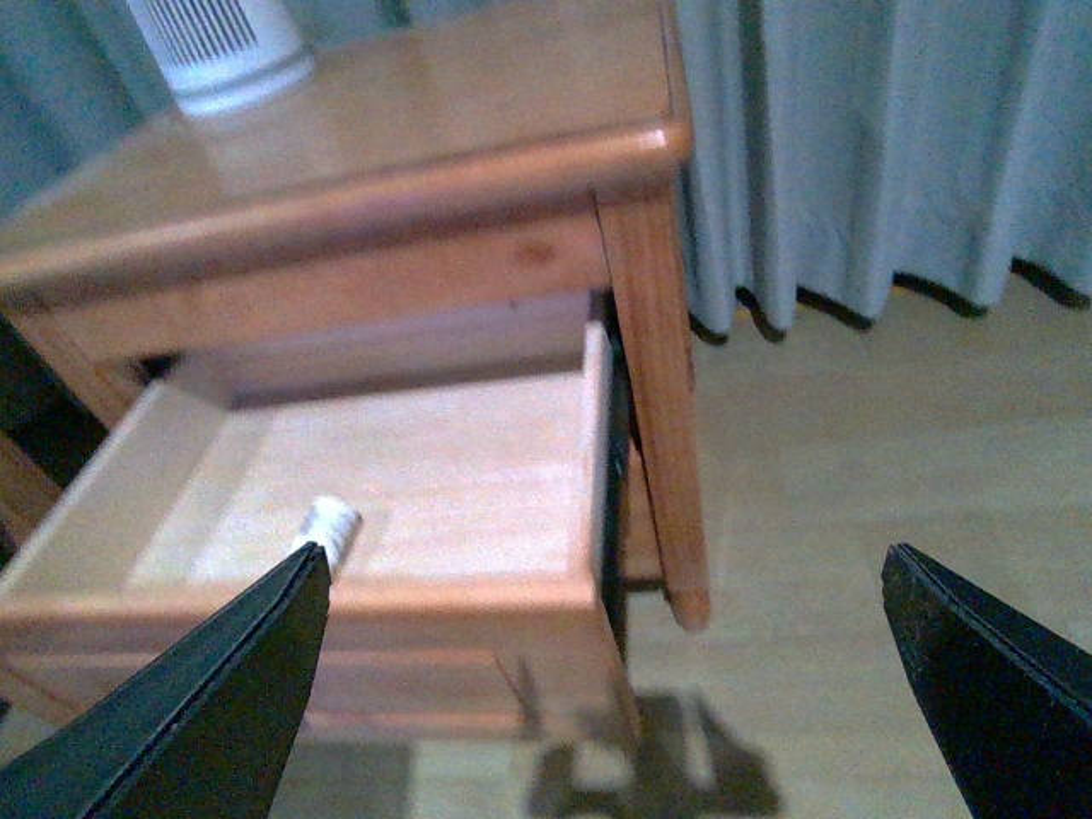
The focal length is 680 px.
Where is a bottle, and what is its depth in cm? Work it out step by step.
Pixel: (328, 524)
Edges: (302, 520), (352, 546)
Span in the image = sqrt((352 - 302)**2 + (546 - 520)**2) = 56 px
Actual span ~ 3.6 cm
Distance = focal length * actual span / span in the image = 680 * 3.6 / 56 = 43.7 cm
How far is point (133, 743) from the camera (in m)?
0.06
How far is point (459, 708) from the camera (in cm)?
35.4
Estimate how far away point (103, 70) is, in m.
0.83
